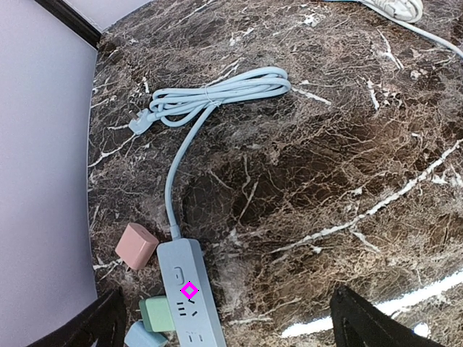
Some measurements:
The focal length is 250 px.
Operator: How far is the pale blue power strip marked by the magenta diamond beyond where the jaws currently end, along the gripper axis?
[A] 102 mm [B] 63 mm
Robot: A
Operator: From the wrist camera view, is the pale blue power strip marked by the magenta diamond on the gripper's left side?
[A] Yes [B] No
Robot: A
